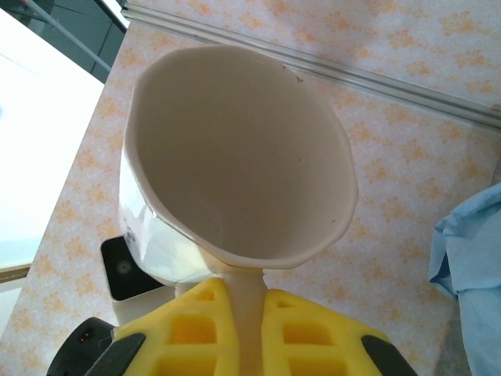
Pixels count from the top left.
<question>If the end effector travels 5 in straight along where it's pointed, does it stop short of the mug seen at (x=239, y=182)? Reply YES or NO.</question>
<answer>NO</answer>
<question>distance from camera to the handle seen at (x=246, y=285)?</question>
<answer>3.4 in</answer>
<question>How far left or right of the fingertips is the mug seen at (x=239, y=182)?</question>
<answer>0.3 in to the left</answer>
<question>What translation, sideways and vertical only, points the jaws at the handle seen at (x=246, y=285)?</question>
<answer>0.1 in to the left, 0.4 in up</answer>
